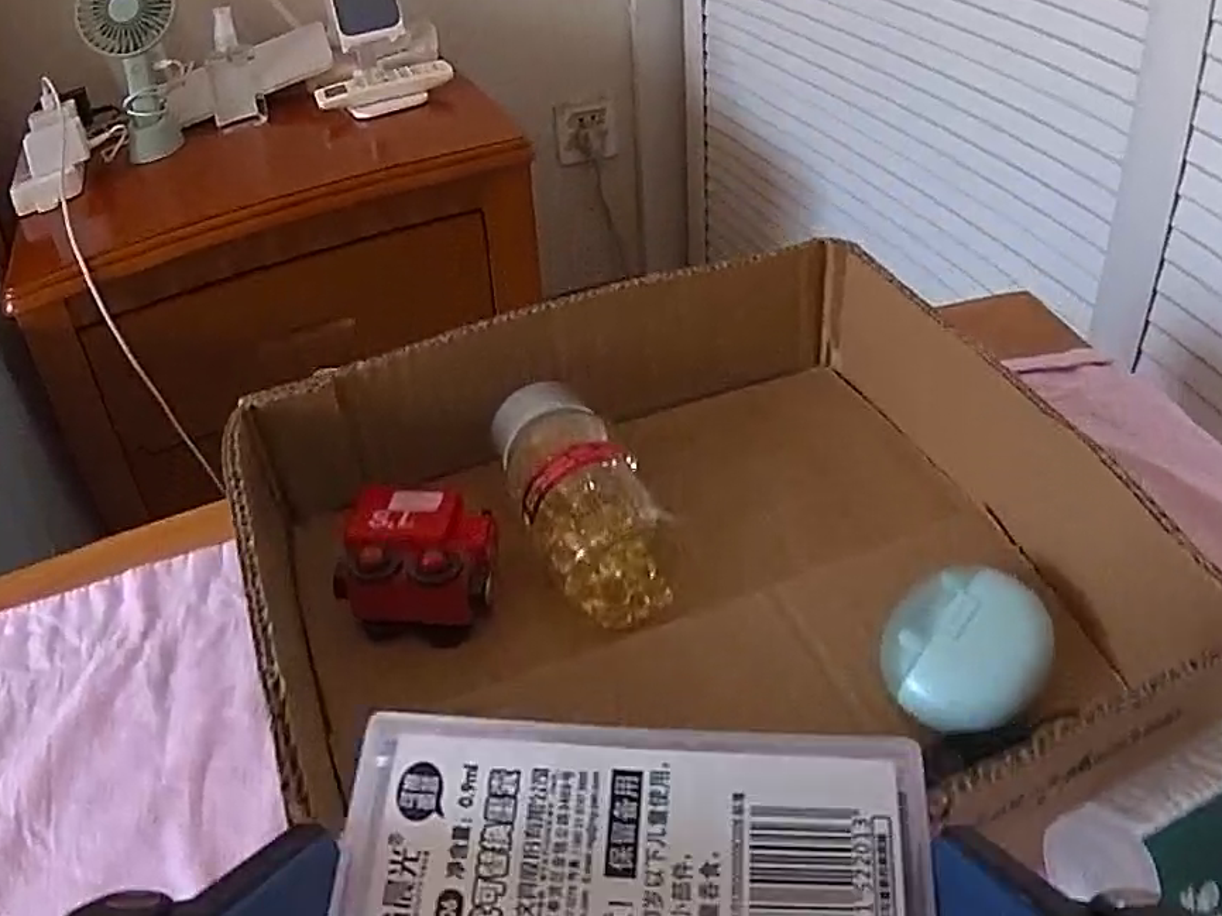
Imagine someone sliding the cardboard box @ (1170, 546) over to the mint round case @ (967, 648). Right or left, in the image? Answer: left
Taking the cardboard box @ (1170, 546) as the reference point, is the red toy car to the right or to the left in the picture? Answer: left
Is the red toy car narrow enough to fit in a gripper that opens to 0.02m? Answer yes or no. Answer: no
